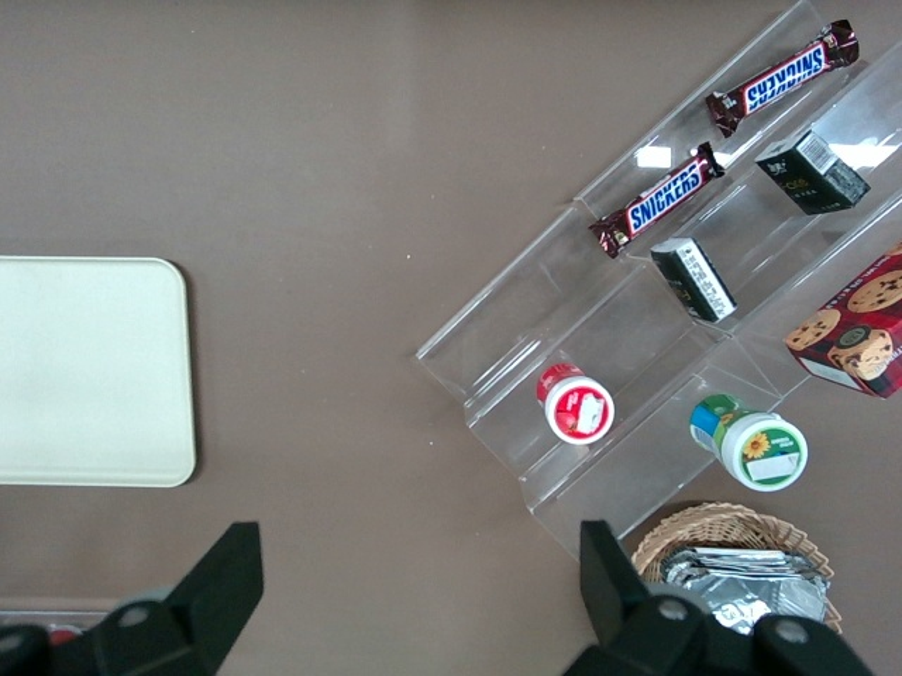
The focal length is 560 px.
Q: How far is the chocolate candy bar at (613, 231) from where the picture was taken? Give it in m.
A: 0.504 m
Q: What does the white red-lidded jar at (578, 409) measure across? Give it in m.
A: 0.045 m
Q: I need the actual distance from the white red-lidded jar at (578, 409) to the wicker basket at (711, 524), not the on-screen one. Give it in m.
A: 0.319 m
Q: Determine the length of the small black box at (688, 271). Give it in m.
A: 0.078 m
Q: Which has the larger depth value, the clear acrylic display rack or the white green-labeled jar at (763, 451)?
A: the clear acrylic display rack
